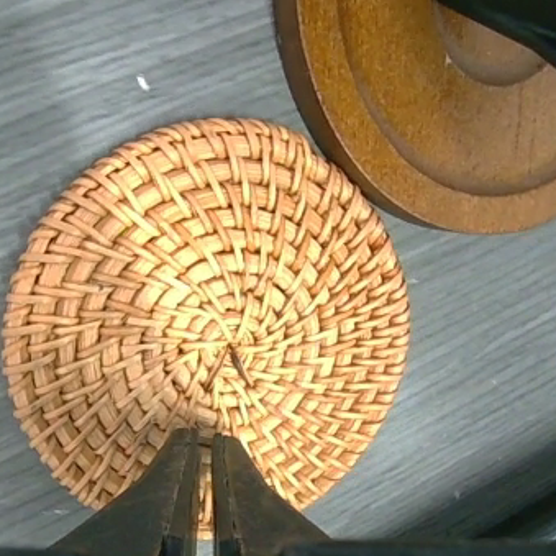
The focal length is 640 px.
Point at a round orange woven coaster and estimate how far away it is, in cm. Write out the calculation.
Location: (210, 287)
Edges: (5, 313), (409, 313)
Size in the image = 409 - 5 = 404 px
True size ≈ 9.6 cm
Distance from the camera = focal length * true size / size in the image = 640 * 9.6 / 404 = 15.2 cm
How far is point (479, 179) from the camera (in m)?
0.155
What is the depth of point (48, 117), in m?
0.129
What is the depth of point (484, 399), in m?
0.184
